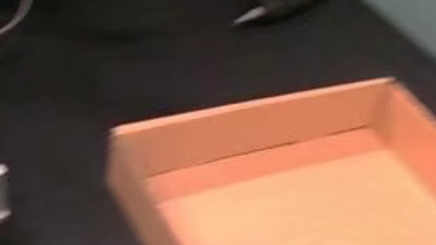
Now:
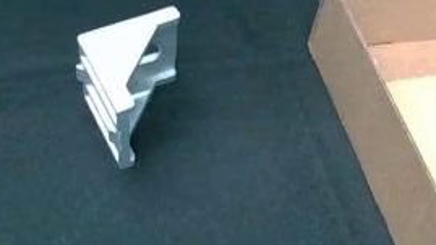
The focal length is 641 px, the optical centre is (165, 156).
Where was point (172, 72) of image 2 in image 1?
[6, 213]
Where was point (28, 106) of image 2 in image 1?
out of view
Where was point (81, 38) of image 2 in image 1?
out of view
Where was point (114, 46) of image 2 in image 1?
out of view
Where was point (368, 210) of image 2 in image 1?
out of view
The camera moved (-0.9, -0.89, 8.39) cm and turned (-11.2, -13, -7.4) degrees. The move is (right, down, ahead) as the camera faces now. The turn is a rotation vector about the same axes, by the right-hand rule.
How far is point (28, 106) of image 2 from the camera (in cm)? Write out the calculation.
In image 1: out of view, so can't triangulate
Depth by eye ~ 25.3 cm
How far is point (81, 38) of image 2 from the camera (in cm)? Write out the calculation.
In image 1: out of view, so can't triangulate
Depth by eye ~ 22.9 cm
